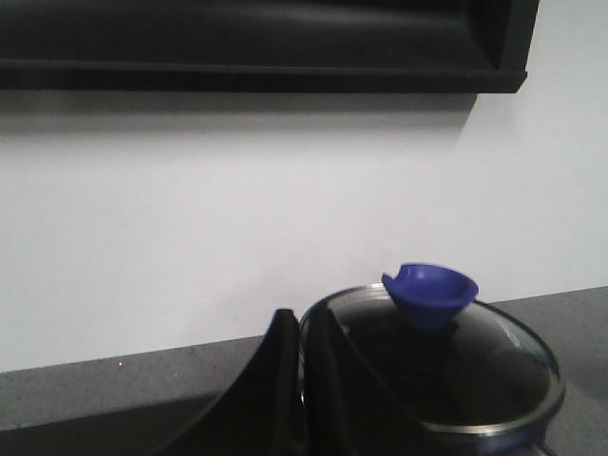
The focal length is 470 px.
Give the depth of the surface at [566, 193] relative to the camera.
64.8cm

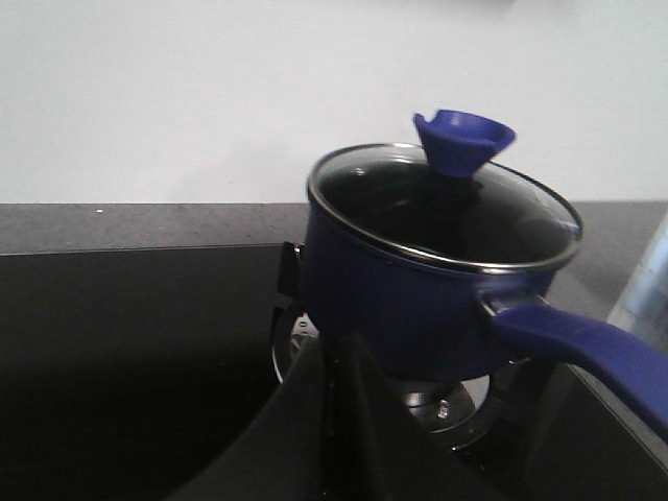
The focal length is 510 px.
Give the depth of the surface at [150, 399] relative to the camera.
33.3cm

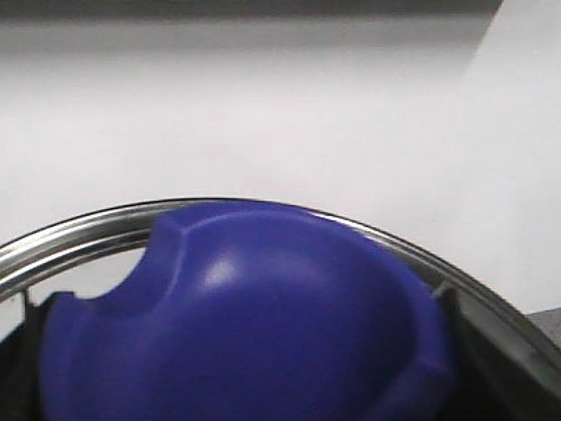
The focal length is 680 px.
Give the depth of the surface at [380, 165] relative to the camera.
48.4cm

